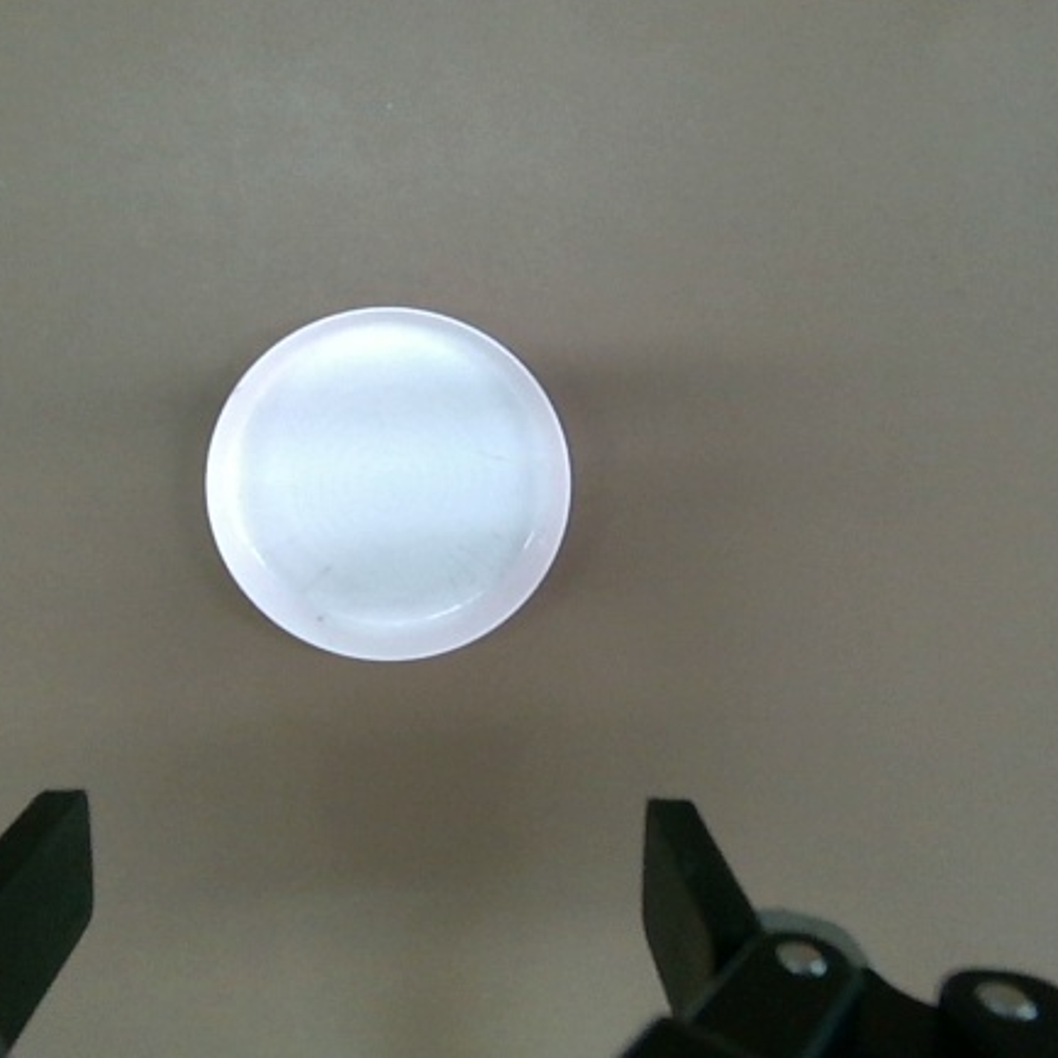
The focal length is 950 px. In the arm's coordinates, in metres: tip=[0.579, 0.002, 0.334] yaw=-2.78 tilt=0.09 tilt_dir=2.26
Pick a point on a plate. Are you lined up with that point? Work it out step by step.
Plate: pixel (391, 474)
Going straight down, the gripper lands at: (389, 460)
Gap right in the picture ~ 0.000 m
Gap up in the picture ~ -0.008 m
Picture right, in the arm's axes = (cos(yaw), sin(yaw)) = (cos(-2.78), sin(-2.78)) = (-0.935, -0.354)
Picture up, in the arm's axes = (-sin(yaw), cos(yaw)) = (0.354, -0.935)
Move = gap right * picture right + gap up * picture up = 0.000 * (-0.935, -0.354) + (-0.008) * (0.354, -0.935) = (-0.003, 0.007) m
New position = tip + move = (0.579, 0.002) + (-0.003, 0.007) = (0.576, 0.009) m
Distance to move = sqrt((-0.003)**2 + 0.007**2) = 0.008 m
Lined up (within 0.02 m)? 0.008 < 0.02, so yes
